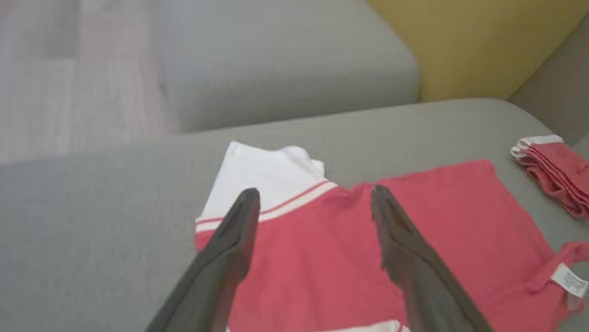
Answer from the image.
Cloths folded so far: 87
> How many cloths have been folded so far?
87 cloths
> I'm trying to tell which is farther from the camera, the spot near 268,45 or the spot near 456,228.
the spot near 268,45
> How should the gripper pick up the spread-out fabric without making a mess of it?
Pinch it gently near an edge or corner and lift slowly so it doesn't bunch up or drag.
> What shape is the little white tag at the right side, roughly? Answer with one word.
Rectangular
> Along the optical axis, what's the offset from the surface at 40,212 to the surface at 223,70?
roughly 24.9 centimetres
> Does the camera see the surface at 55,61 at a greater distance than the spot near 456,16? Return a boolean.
true
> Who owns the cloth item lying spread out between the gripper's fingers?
I can't tell from the photo who owns it.
